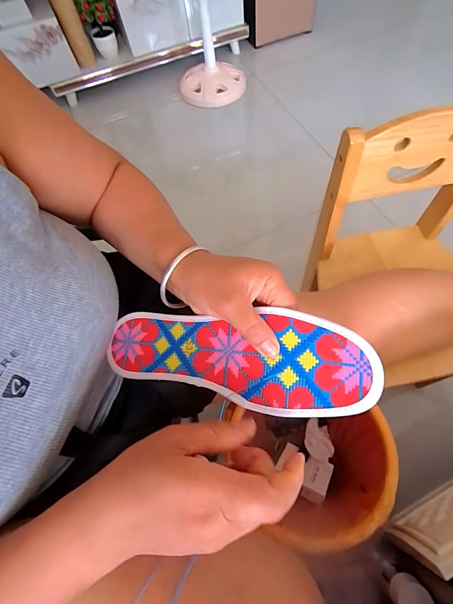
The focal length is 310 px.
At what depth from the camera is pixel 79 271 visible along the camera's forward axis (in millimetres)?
279

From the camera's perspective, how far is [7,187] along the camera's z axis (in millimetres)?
227

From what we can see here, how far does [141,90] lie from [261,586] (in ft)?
5.464

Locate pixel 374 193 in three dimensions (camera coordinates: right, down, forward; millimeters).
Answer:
(234, -172, 470)

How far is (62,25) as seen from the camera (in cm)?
109.8

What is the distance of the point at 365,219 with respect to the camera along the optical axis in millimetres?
972

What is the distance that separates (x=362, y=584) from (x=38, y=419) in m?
0.587

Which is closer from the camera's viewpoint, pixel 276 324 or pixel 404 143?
pixel 276 324

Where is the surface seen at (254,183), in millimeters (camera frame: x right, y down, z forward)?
(144, -589, 1510)

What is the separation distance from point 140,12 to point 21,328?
1419mm

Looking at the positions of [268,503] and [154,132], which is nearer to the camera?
[268,503]

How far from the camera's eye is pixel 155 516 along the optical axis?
18.4 centimetres

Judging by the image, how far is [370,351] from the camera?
0.718ft

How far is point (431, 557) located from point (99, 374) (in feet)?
1.528

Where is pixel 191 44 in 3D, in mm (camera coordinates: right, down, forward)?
(-140, -1052, 1245)

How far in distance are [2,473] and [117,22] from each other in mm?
1532

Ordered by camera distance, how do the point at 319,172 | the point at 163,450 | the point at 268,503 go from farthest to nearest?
the point at 319,172
the point at 163,450
the point at 268,503

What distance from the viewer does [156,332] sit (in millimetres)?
308

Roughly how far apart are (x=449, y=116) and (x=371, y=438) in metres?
0.479

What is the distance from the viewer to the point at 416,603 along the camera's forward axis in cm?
40.5

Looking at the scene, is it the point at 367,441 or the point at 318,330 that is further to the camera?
the point at 367,441

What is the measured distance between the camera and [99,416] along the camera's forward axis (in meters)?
0.341

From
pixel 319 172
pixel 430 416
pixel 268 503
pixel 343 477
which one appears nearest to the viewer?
pixel 268 503
